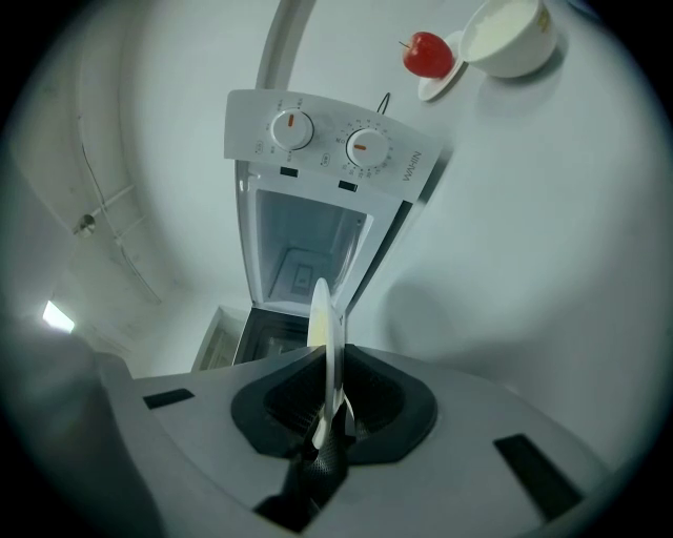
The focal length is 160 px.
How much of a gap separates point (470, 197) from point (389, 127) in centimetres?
10.4

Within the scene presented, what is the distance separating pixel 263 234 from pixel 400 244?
22.7cm

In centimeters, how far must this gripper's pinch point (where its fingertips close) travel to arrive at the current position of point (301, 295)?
35.7

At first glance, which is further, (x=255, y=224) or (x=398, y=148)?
(x=255, y=224)

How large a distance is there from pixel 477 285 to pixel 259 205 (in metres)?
0.279

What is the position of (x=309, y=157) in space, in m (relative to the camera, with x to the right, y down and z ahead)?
(-0.030, -0.119, 0.148)

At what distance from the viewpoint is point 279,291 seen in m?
0.422

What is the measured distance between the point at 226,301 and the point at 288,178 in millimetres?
2593

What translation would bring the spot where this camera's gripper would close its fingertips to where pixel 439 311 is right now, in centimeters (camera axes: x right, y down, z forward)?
(10.6, -1.1, 3.1)

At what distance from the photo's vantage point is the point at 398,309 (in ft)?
0.686

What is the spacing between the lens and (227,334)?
10.493ft

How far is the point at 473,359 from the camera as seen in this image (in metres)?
0.088

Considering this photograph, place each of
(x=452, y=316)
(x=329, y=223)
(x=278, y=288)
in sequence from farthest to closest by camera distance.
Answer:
(x=329, y=223) > (x=278, y=288) > (x=452, y=316)

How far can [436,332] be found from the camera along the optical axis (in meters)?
0.133

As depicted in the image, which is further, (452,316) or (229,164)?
(229,164)

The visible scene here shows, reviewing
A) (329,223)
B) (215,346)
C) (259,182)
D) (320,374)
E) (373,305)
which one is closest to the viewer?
(320,374)

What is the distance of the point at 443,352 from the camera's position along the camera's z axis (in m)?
0.118

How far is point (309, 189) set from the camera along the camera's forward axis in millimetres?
203

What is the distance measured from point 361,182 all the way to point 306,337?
0.355m

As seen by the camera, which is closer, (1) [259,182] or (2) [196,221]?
(1) [259,182]

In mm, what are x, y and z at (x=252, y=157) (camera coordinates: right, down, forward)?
(-95, -126, 145)

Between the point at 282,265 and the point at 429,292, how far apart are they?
1.428ft

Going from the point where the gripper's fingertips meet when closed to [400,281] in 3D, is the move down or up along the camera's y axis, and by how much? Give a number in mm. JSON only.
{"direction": "up", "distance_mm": 35}

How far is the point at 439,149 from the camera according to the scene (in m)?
0.134

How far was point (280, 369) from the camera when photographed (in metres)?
0.068

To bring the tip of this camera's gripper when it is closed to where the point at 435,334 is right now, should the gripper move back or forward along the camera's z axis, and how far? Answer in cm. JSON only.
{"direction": "forward", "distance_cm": 2.7}

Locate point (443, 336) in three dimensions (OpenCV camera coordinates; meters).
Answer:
(0.096, 0.062, 0.124)
